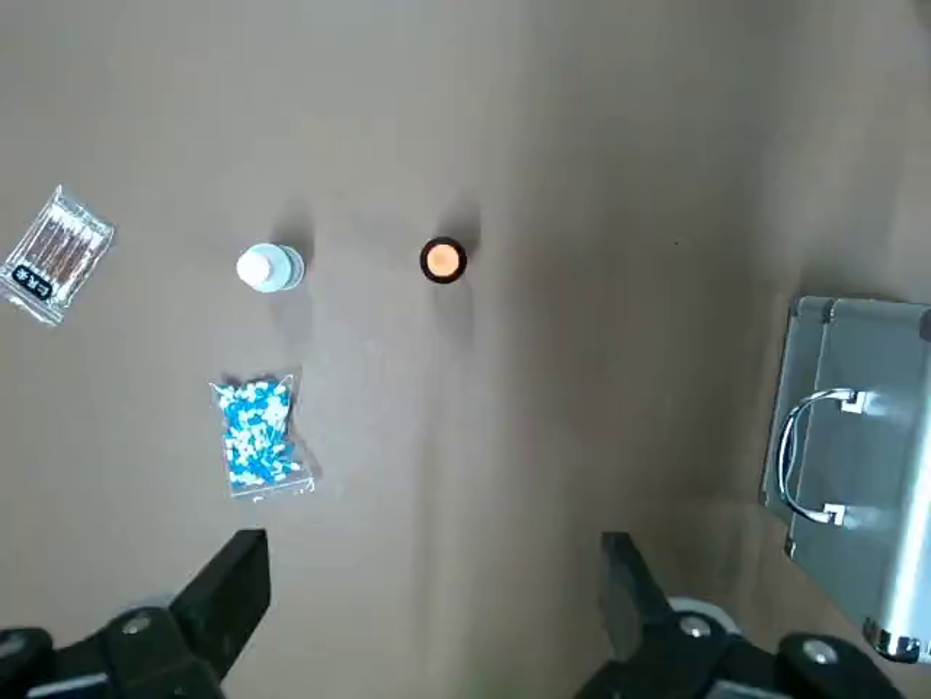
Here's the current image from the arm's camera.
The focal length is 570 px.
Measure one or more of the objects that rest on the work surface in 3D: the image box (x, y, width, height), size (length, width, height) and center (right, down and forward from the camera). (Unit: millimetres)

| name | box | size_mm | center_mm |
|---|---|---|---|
| white bottle | [236, 243, 68, 50] | [41, 37, 100] | [-184, -80, 548] |
| bag of blue-white capsules | [211, 374, 103, 127] | [133, 91, 17] | [-221, 98, 614] |

